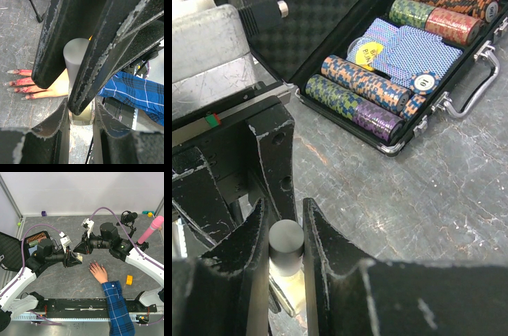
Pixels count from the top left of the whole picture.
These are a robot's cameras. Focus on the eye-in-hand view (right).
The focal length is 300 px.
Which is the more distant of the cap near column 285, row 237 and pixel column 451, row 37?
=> Pixel column 451, row 37 is further away.
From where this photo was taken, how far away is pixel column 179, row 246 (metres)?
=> 0.500 m from the camera.
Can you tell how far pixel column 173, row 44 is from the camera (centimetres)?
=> 7.3 cm, roughly.
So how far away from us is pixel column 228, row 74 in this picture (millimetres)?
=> Estimated at 87 mm.
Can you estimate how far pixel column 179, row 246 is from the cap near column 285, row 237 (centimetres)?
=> Close to 47.2 cm.
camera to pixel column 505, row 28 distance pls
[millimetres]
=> Approximately 468 mm.
